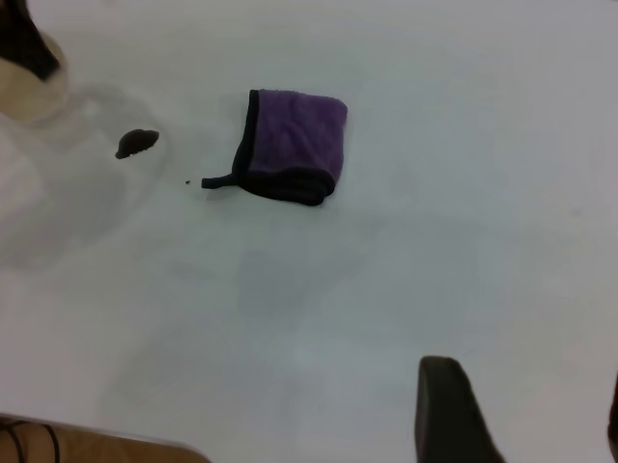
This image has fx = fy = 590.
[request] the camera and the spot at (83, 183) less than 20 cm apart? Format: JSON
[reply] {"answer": false}
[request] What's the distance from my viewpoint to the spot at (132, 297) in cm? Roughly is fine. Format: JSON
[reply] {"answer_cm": 52}
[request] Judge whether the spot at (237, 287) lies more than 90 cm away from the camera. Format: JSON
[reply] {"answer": false}
